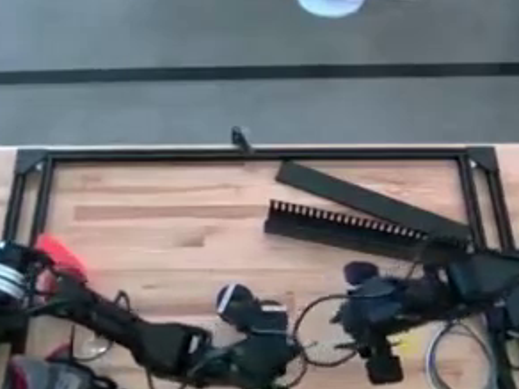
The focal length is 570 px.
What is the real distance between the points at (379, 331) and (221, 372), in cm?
22.9
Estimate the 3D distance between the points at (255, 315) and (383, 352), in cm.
20.5
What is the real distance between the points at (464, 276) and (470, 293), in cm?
2.4
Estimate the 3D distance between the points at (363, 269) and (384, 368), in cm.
15.2
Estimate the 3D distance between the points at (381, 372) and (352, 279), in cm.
14.3
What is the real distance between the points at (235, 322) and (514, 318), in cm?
45.0
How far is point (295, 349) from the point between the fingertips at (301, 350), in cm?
1.8
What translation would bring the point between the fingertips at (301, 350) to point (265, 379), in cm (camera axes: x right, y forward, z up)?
-6.3, -7.1, -3.0
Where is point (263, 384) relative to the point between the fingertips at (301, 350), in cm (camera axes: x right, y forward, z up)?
-6.5, -7.0, -3.8
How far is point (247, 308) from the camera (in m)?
0.914
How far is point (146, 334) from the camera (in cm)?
76.9
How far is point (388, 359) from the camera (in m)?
0.826
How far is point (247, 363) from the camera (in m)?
0.772
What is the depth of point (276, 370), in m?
0.885
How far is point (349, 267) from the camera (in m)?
0.879
